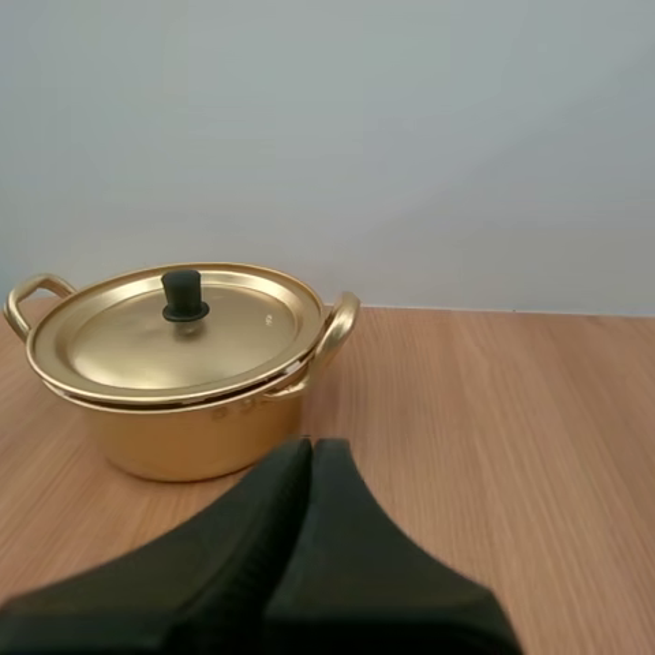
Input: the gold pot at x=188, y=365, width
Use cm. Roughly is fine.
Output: 14
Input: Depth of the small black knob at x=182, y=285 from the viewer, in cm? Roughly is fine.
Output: 31
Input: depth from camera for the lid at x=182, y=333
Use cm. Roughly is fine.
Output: 31
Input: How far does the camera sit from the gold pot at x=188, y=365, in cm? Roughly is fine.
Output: 28
